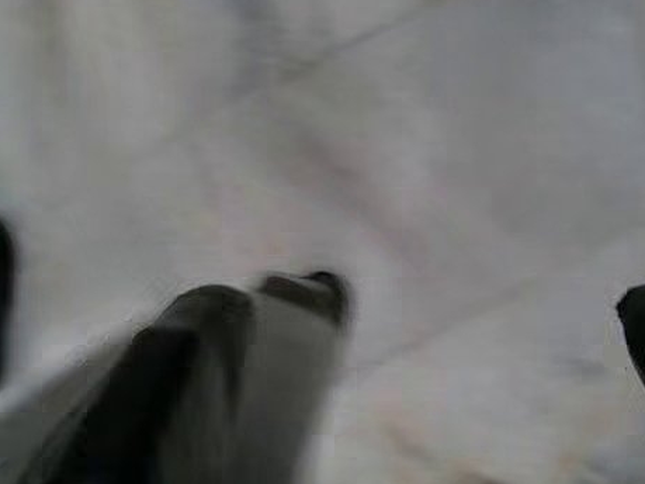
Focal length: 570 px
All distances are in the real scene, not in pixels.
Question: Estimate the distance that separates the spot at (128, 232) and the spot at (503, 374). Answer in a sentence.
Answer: The distance from the spot at (128, 232) to the spot at (503, 374) is 45.7 cm.

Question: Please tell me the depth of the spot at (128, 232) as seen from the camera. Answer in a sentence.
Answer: The distance from the camera to the spot at (128, 232) is 63.3 cm.

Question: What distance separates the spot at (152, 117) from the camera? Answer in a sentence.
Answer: Looking through the camera, the spot at (152, 117) is about 62.8 cm away.

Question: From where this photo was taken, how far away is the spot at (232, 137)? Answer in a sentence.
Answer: The distance from the camera to the spot at (232, 137) is 63.1 cm.

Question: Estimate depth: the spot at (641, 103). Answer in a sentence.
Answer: Relative to the camera, the spot at (641, 103) sits at a depth of 64.5 cm.

